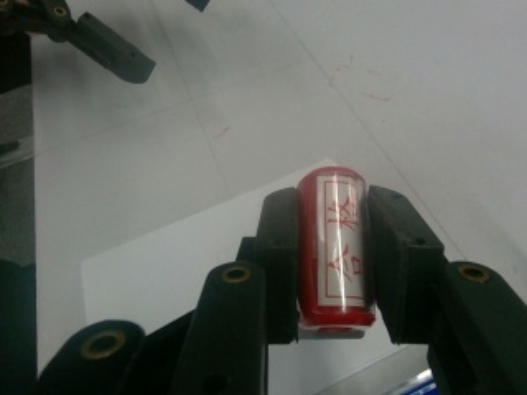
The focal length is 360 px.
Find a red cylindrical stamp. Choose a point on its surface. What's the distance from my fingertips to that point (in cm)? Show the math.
Where the fingertips would meet: pixel (329, 217), depth ≈ 11.2 cm
Red cylindrical stamp: pixel (336, 295), depth ≈ 8.2 cm
Forward = object depth - fingertip depth = 8.2 - 11.2 = -3.0 cm
Right of the fingertips ≈ -0.1 cm
Down from the fingertips ≈ 1.6 cm
Distance = √(forward² + right² + down²) = √((-3.0)² + (-0.1)² + 1.6²) = 3.4 cm
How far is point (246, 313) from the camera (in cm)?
5.9
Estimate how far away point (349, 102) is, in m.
0.233
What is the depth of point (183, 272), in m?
0.175
